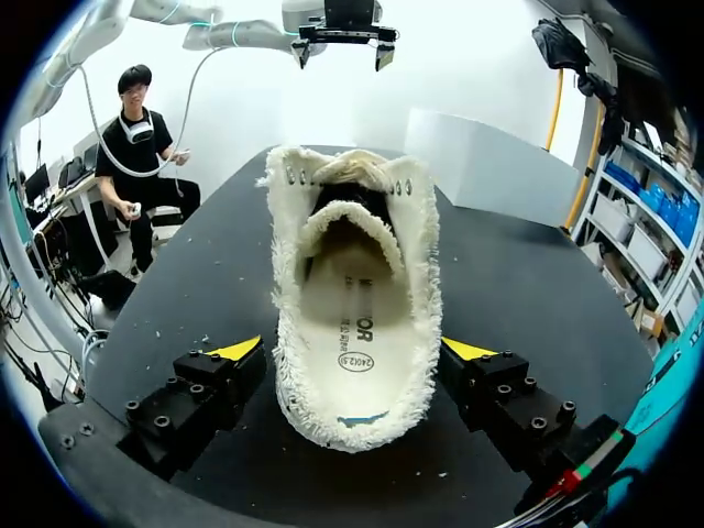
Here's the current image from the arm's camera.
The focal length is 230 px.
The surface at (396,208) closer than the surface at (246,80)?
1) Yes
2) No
1

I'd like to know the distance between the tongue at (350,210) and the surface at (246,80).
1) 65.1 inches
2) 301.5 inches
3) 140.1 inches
1

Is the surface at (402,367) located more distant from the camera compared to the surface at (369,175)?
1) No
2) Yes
1

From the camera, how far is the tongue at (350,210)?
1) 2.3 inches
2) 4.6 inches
2

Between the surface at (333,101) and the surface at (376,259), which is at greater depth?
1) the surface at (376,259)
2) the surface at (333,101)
2

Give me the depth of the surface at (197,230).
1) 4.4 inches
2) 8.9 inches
2

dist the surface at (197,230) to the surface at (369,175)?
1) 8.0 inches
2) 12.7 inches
1

